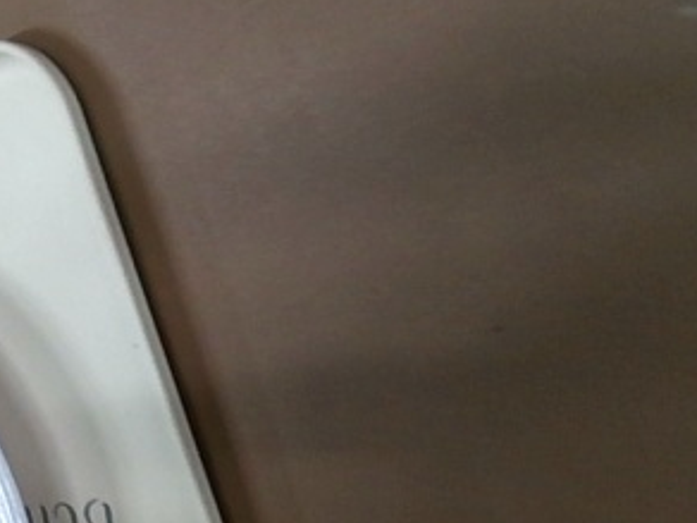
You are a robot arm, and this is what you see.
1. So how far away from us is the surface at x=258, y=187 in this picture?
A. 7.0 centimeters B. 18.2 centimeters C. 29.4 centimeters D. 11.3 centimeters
C.
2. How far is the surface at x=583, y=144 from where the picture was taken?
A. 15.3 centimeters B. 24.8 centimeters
B.
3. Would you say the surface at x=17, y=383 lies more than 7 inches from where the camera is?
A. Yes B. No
A.
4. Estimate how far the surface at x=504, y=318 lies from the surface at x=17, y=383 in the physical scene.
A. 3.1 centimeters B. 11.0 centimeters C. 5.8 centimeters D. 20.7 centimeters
D.
